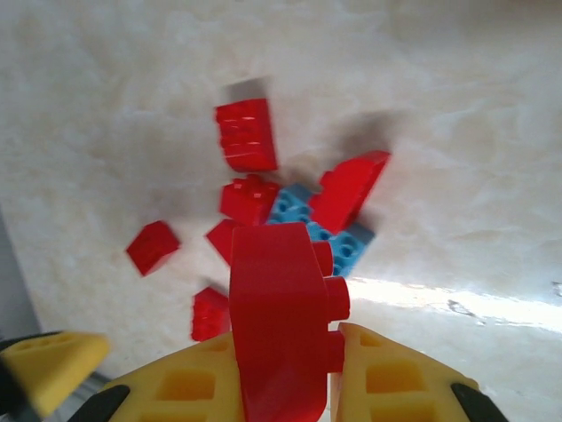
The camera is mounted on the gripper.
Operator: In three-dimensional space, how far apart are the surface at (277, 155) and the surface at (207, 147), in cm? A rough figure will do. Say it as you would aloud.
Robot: Six centimetres.
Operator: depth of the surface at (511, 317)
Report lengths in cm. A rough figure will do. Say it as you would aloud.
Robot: Nineteen centimetres.
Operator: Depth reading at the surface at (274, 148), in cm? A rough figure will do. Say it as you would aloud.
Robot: Twenty-four centimetres.
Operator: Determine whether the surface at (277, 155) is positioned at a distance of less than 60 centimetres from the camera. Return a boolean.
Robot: True
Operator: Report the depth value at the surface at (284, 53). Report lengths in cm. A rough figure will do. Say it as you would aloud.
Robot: Twenty-two centimetres.
